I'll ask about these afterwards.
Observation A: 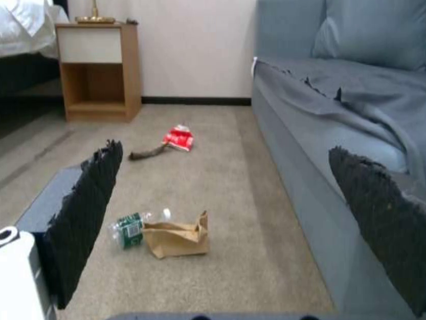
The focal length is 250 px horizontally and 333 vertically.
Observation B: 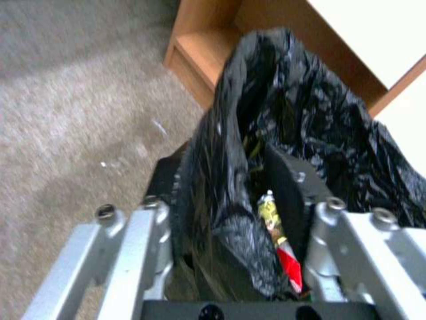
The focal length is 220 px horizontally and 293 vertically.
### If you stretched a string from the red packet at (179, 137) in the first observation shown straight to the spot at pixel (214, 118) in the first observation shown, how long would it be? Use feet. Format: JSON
{"result_ft": 1.5}

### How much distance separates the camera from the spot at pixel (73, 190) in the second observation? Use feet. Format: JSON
{"result_ft": 1.0}

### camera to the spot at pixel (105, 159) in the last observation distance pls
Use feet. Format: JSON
{"result_ft": 1.2}

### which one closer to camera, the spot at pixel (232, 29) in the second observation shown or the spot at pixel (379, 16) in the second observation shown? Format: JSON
{"result": "spot at pixel (379, 16) in the second observation shown"}

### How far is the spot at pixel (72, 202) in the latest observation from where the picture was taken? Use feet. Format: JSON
{"result_ft": 1.0}

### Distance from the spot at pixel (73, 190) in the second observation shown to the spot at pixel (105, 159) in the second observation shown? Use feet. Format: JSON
{"result_ft": 0.2}

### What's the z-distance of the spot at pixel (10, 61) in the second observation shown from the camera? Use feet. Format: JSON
{"result_ft": 1.2}

